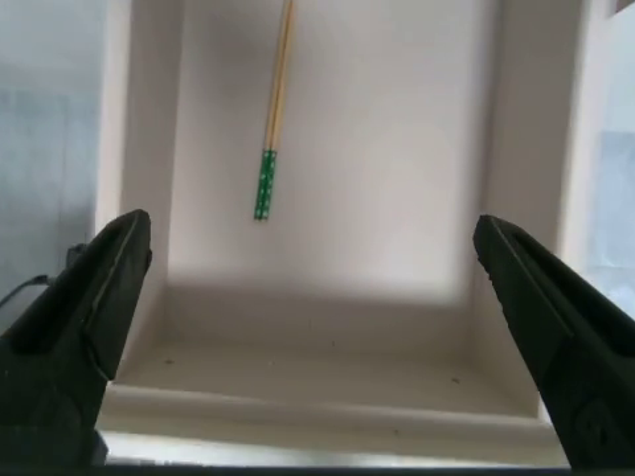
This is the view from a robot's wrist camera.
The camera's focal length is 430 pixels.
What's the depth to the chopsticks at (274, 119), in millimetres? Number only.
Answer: 406
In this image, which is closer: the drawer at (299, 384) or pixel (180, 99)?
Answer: drawer at (299, 384)
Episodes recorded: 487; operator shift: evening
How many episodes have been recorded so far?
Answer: So far, 487 episodes have been recorded.
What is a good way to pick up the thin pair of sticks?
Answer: Grip both together, gently, near the middle.
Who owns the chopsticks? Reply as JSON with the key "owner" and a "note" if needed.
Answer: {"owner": null, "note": "The photo does not show who owns them."}
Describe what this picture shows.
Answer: A pair of chopsticks with green ends lies in an otherwise mostly empty pale drawer or box, seen between two dark gripper fingers.
